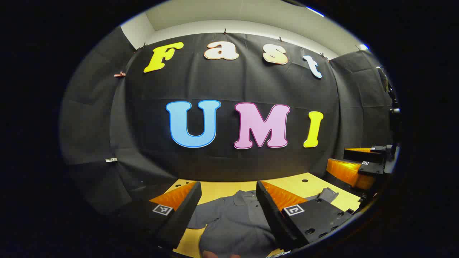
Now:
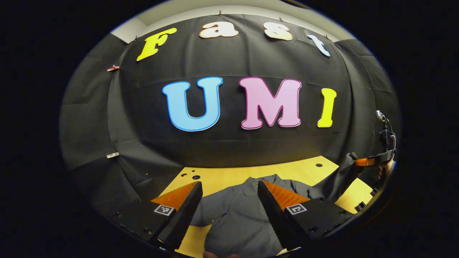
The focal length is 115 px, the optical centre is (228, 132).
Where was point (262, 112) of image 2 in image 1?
[253, 134]
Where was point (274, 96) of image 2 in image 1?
[264, 120]
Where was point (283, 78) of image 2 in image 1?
[274, 103]
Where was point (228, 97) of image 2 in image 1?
[224, 119]
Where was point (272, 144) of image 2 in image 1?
[260, 162]
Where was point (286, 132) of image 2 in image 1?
[274, 152]
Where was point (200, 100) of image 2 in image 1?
[200, 120]
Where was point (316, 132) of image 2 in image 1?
[302, 151]
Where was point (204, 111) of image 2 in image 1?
[202, 131]
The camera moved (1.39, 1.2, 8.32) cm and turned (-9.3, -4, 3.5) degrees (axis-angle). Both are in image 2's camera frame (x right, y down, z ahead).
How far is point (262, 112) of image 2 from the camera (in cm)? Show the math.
In image 1: (253, 134)
Lens distortion: small
With the camera's turn undone = (253, 134) rotated by (9.3, 4, -3.5) degrees = (261, 113)
Disparity in x = 261 − 262 = -1 px, too small to triangulate
Depth ≈ 58.4 cm
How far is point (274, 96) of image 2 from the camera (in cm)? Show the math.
In image 1: (264, 120)
Lens distortion: too large to triangulate
Depth ≈ 55.9 cm
